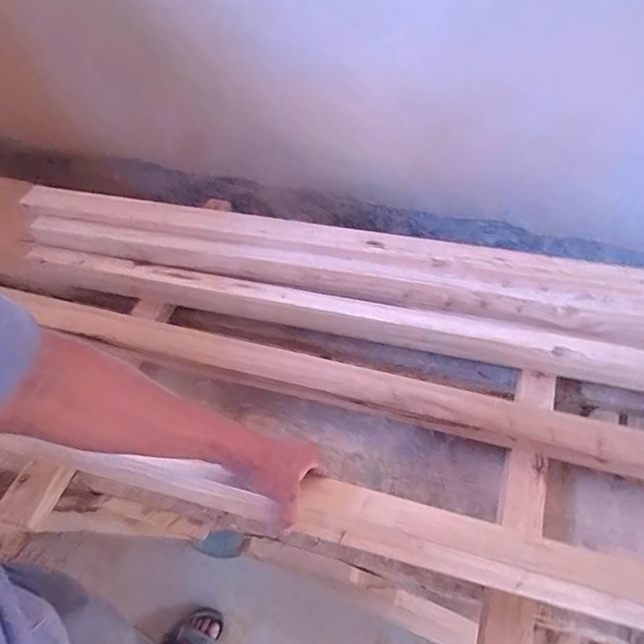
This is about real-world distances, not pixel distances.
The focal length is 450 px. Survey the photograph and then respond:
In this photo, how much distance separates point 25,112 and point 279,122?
0.659m

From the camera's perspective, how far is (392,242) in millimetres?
807

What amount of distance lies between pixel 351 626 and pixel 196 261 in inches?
38.38

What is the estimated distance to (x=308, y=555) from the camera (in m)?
0.607

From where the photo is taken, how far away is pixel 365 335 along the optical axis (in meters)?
0.795

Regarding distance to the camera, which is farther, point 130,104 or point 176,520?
point 130,104

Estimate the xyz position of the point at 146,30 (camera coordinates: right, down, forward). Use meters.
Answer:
(-0.391, -0.648, 1.022)

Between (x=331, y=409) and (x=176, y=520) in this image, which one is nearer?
(x=176, y=520)

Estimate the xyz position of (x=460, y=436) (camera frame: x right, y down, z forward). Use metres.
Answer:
(0.207, 0.171, 0.670)

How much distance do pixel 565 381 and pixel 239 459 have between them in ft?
1.970

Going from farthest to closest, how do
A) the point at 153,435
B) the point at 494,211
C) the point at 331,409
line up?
the point at 494,211, the point at 331,409, the point at 153,435

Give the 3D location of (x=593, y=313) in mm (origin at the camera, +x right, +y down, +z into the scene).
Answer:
(444, -13, 739)

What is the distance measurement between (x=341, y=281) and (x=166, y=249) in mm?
331

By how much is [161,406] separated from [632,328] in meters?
0.737

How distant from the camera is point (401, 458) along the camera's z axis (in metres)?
0.692

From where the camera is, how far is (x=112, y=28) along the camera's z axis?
3.389 feet

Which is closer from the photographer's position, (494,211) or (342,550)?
(342,550)

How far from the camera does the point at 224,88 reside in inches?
41.72

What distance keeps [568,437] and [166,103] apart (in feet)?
3.653

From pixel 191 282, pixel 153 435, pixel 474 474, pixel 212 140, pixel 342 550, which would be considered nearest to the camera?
pixel 153 435

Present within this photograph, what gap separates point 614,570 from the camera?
0.505 m

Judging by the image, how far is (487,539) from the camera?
1.672ft

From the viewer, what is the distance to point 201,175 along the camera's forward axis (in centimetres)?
119.3
